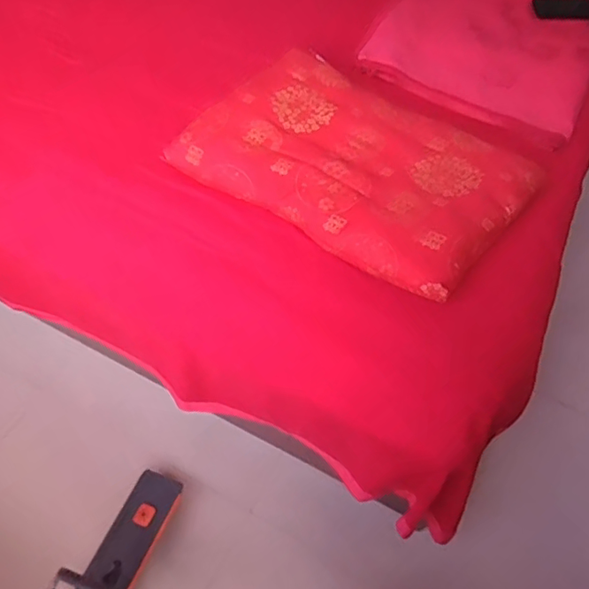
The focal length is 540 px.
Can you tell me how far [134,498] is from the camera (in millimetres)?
1148

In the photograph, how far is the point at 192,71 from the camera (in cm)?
116.4

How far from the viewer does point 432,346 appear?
2.807 ft

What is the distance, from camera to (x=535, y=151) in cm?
111.5

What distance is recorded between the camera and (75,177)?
3.371 ft

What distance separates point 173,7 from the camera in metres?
1.306

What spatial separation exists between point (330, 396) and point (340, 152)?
45.4 centimetres

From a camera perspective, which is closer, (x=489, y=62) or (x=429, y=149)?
(x=429, y=149)

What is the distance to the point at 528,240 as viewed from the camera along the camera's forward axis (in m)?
0.950

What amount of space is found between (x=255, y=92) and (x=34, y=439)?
1.081m

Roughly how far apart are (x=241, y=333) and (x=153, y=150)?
0.419 meters

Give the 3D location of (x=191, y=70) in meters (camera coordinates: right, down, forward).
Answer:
(-0.225, -0.490, 1.166)

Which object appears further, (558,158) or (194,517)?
(194,517)

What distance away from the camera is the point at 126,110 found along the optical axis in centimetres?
109.6

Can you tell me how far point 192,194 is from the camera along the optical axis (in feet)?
3.289

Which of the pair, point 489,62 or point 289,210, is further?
point 489,62

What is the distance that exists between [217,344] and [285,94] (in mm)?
515

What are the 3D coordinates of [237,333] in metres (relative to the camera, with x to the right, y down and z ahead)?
(-0.097, 0.067, 0.915)

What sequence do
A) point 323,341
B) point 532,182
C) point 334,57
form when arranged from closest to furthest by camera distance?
1. point 323,341
2. point 532,182
3. point 334,57

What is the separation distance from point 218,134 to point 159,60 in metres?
0.325

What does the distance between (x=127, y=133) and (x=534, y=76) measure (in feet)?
2.992

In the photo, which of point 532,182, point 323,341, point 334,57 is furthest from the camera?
point 334,57

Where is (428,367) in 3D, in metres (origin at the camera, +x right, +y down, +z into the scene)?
(0.213, 0.116, 0.854)
